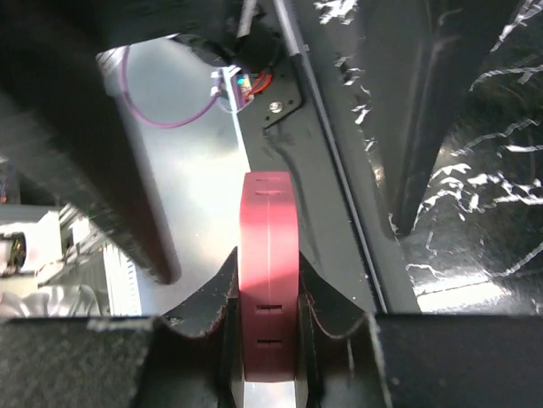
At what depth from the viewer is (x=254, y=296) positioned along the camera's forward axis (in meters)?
0.09

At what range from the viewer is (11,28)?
0.213 feet

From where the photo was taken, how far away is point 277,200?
103mm

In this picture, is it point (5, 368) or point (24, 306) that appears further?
point (24, 306)

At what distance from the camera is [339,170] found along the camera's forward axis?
399 millimetres

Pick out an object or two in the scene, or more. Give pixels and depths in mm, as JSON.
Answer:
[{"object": "plug", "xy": [268, 215], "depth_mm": 95}]

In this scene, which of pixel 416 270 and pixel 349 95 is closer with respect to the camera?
pixel 416 270

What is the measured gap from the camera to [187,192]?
22.75 inches

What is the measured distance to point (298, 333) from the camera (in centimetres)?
6.5

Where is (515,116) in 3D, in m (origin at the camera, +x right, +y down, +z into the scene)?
(0.206, -0.074, 0.290)

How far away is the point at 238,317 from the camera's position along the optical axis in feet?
0.30

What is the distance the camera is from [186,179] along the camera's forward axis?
581 mm

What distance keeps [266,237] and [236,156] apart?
0.42 m

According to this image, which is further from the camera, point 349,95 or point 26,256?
point 26,256

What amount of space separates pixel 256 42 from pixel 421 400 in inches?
17.53

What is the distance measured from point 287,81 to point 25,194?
2.70 m

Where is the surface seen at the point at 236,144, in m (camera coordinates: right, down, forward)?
(-0.050, -0.086, 0.504)

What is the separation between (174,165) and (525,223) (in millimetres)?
504
